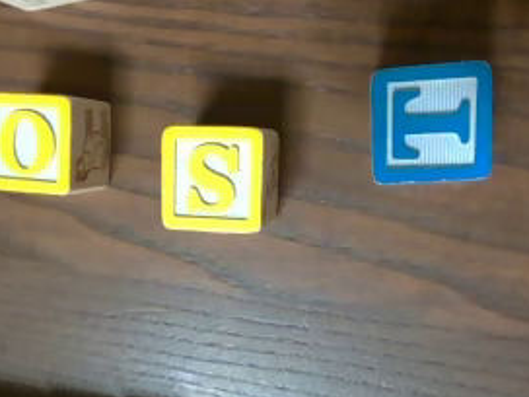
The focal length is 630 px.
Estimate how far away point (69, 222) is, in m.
0.229
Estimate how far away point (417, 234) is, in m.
0.201
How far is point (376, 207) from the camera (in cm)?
20.2
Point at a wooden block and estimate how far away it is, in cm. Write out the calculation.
Pixel: (220, 160)
Endpoints: (220, 127), (220, 232)
Size in pixels = 232 - 127 = 105 px
Real size ≈ 3.0 cm
Distance = focal length × real size / size in pixels = 630 × 3.0 / 105 = 18.0 cm
